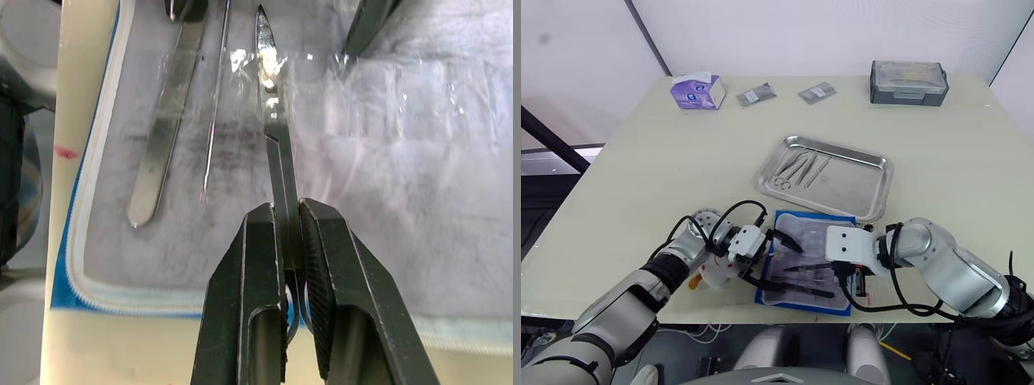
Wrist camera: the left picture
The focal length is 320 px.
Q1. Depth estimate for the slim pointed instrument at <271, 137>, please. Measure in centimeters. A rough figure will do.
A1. 12 cm.

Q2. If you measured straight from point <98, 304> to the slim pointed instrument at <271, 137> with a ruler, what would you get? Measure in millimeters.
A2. 87 mm.

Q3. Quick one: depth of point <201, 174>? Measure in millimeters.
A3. 120 mm.

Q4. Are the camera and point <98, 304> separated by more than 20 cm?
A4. No.

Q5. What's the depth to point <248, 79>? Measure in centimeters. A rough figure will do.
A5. 13 cm.

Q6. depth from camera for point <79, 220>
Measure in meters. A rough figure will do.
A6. 0.12 m.

